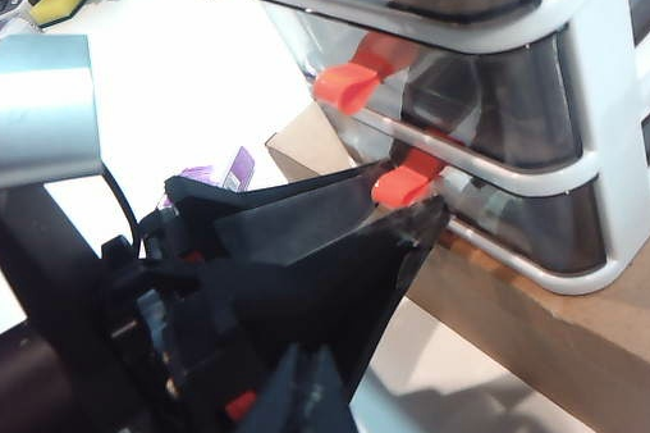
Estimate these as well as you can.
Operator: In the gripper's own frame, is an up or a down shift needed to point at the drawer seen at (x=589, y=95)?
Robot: It's up in the gripper's frame.
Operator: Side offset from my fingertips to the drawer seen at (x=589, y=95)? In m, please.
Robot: 0.06 meters right, approximately.
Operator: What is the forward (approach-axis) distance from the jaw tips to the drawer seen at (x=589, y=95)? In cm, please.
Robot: Roughly 6 centimeters.
